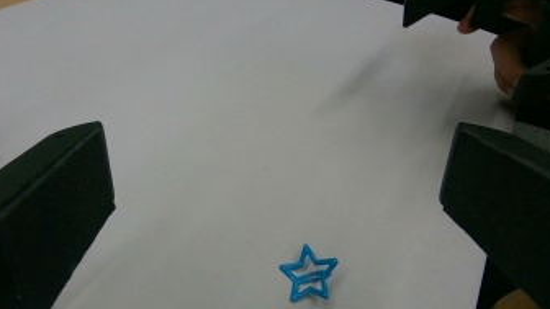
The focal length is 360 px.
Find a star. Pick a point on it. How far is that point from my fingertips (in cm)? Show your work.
Where the fingertips would meet: pixel (283, 158), depth ≈ 11.2 cm
Star: pixel (308, 273), depth ≈ 19.7 cm
Ahead = object depth − fingertip depth = 19.7 − 11.2 = 8.5 cm
Right of the fingertips ≈ 2.1 cm
Down from the fingertips ≈ 6.6 cm
Straight-line distance = √(ahead² + right² + down²) = √(8.5² + 2.1² + 6.6²) = 11.0 cm
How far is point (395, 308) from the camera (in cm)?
18.6
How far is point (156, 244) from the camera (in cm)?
20.4
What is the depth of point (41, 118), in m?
0.27
